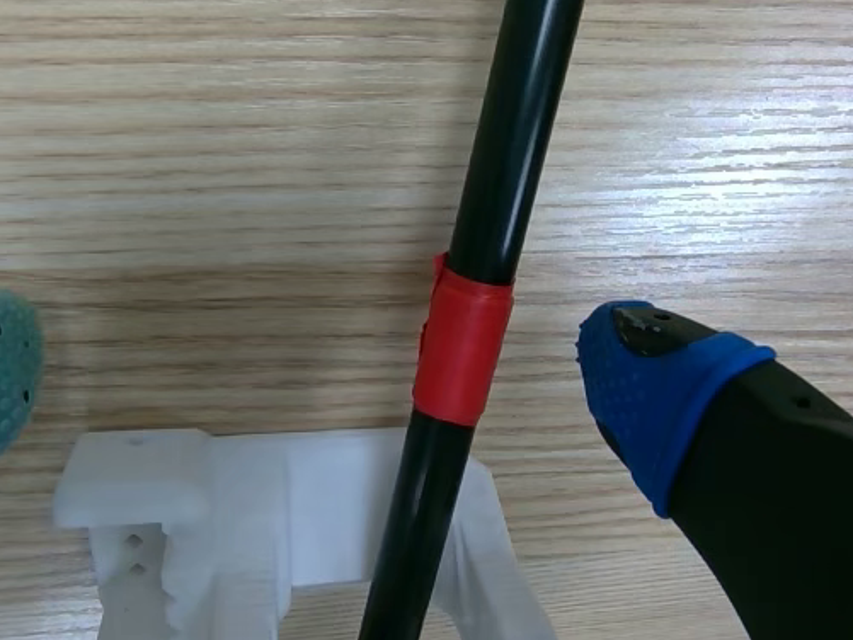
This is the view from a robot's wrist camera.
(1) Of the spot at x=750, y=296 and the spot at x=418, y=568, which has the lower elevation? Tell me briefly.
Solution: Of the spot at x=750, y=296 and the spot at x=418, y=568, the spot at x=750, y=296 is lower.
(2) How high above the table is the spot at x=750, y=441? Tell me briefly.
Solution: Measured up from the table, the spot at x=750, y=441 is at 2.9 inches.
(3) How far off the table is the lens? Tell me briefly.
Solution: The lens's height over the table is 5.2 inches.
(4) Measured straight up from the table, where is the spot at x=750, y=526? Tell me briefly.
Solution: Relative to the table, the height of the spot at x=750, y=526 is 3.1 inches.
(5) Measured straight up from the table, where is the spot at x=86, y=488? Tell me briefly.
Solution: Measured up from the table, the spot at x=86, y=488 is at 0.7 inches.
